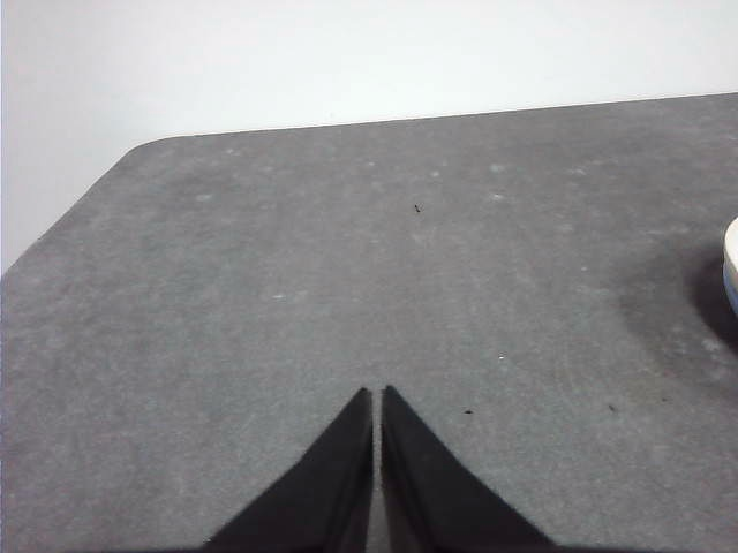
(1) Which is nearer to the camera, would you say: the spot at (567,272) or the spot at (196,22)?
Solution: the spot at (567,272)
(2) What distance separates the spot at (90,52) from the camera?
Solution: 63.4 cm
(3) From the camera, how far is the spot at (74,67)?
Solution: 64.0 cm
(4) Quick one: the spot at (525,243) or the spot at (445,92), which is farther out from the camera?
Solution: the spot at (445,92)
